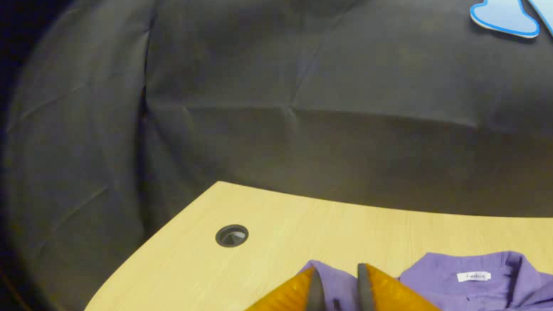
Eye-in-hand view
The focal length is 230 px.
The depth of the spot at pixel column 238, row 92 is 45.6 cm.
From the spot at pixel column 238, row 92 to the spot at pixel column 183, row 64 it is 21.3 cm.
In this photo, of the spot at pixel column 319, row 236 and the spot at pixel column 287, row 72, the one closer to the camera is the spot at pixel column 319, row 236.
The distance from the camera to the spot at pixel column 374, row 82 is 30.7 cm.
The spot at pixel column 284, row 109 appears at a camera distance of 41.2 cm.
